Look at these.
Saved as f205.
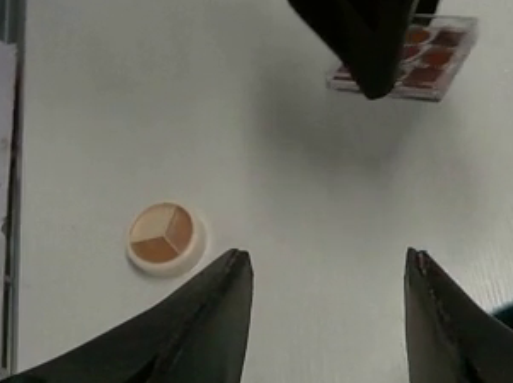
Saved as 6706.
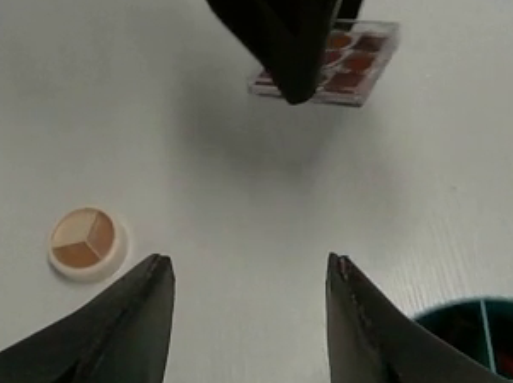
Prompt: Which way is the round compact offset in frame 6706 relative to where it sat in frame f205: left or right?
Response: Left

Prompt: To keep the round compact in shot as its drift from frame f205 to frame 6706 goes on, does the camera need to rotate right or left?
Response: Left

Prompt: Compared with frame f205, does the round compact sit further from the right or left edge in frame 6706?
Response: Right

